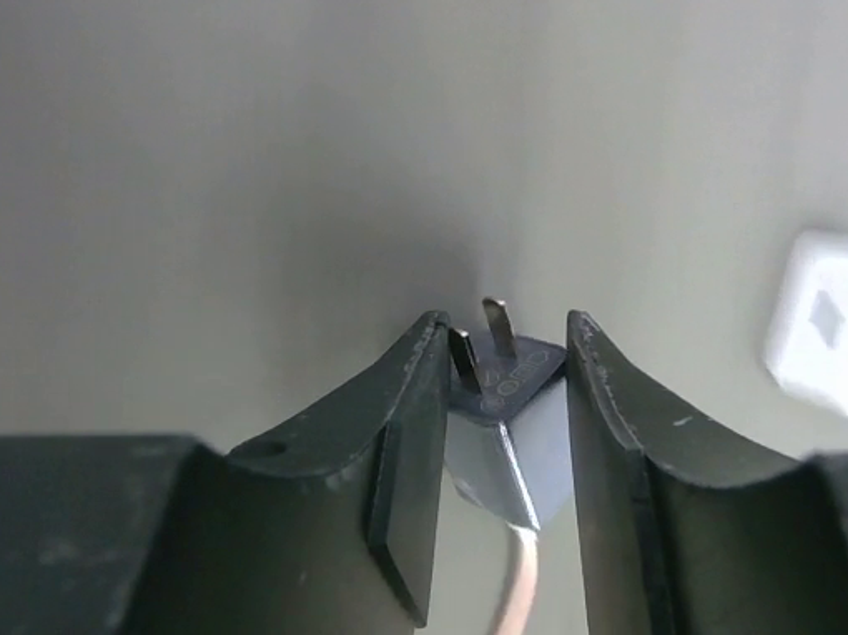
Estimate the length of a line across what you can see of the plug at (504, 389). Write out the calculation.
Real span ~ 5.0 cm
Endpoints: (500, 301), (511, 525)
Span in the image = sqrt((511 - 500)**2 + (525 - 301)**2) = 224 px
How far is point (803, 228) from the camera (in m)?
0.24
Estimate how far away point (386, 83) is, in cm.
14.7
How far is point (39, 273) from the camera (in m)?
0.12
